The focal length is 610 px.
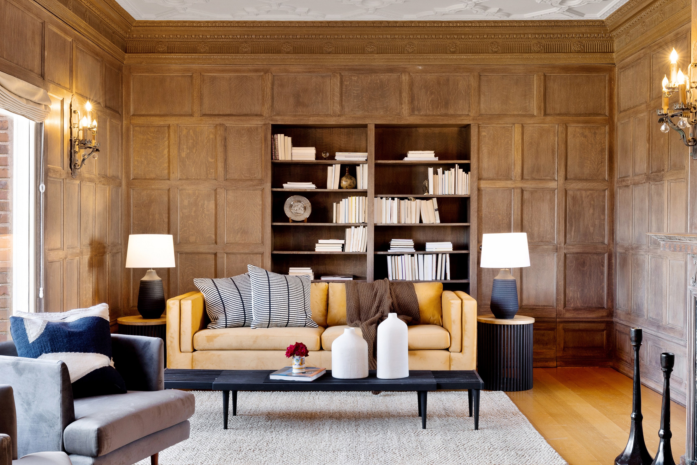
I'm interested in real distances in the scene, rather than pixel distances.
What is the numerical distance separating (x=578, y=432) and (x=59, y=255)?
377cm

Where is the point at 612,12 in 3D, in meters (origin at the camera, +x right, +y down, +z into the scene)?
(2.34, -1.96, 5.39)

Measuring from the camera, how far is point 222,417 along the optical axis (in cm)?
419

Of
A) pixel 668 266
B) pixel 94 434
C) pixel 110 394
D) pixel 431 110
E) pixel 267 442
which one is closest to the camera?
pixel 94 434

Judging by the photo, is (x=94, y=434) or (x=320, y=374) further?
(x=320, y=374)

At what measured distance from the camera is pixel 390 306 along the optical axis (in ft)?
16.8

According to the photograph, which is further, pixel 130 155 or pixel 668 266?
pixel 130 155

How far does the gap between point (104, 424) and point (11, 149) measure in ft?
7.15

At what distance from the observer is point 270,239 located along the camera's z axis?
5.81m

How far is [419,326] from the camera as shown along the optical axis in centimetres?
501

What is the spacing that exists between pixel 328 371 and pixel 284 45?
10.7 ft

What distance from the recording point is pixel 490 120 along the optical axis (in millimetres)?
5747

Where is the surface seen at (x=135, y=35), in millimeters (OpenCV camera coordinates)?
(-2012, -1864, 5773)

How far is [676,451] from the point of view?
355 cm

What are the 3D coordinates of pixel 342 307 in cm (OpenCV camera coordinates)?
(-6, 65, 532)

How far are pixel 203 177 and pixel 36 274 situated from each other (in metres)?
1.99

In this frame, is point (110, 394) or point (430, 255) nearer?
point (110, 394)

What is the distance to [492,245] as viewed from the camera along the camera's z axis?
5.12m

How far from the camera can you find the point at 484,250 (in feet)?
17.0

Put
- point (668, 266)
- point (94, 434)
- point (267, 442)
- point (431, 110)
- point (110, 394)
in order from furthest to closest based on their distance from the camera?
point (431, 110) > point (668, 266) > point (267, 442) > point (110, 394) > point (94, 434)

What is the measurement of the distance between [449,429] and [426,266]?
215cm

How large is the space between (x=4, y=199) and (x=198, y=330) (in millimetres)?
1749

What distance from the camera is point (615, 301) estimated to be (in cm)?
569
